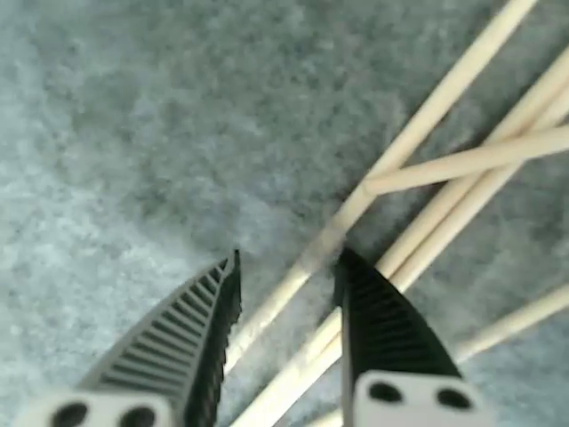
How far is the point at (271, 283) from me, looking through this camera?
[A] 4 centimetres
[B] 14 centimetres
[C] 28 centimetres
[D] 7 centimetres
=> [B] 14 centimetres
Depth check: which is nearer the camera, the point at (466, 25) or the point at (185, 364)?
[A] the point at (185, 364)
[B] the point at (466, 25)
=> [A] the point at (185, 364)
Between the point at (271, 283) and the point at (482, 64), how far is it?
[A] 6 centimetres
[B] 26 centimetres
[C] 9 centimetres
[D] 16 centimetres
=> [C] 9 centimetres
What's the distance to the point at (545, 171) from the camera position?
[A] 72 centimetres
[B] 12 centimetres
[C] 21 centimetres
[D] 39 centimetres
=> [B] 12 centimetres
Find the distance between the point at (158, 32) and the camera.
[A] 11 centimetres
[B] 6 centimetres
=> [A] 11 centimetres
